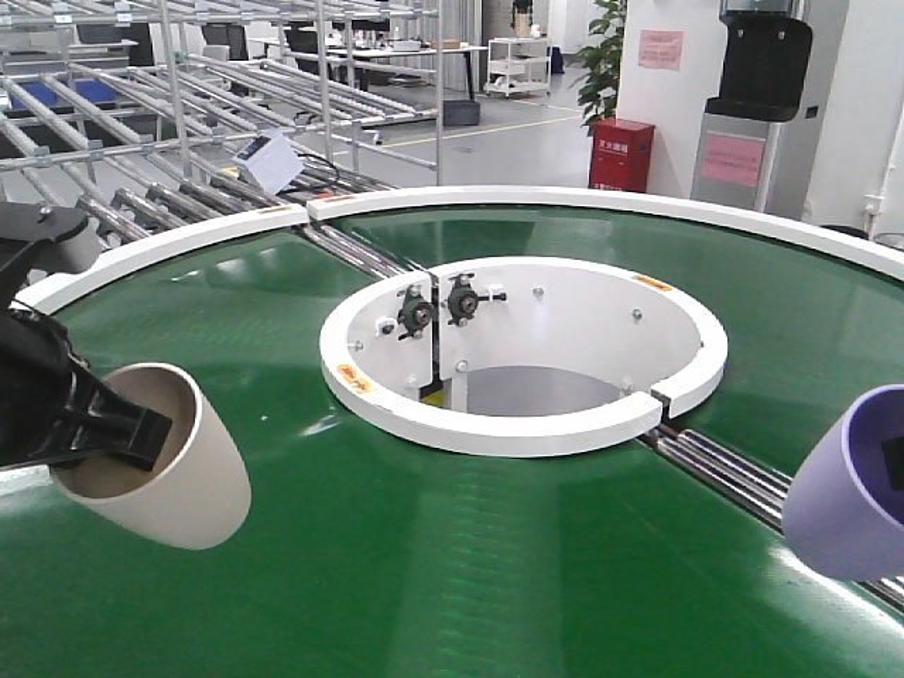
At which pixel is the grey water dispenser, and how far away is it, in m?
(760, 151), 3.320 m
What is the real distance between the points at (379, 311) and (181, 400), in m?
0.83
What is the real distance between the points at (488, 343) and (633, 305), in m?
0.30
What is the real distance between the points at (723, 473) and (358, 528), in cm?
45.0
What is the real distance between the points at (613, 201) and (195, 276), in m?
1.02
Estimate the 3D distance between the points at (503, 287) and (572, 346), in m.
0.19
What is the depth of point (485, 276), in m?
1.35
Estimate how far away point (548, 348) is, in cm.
141.7
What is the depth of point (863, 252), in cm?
142.8
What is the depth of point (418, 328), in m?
1.28
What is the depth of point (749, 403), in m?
0.99
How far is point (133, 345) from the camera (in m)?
1.14
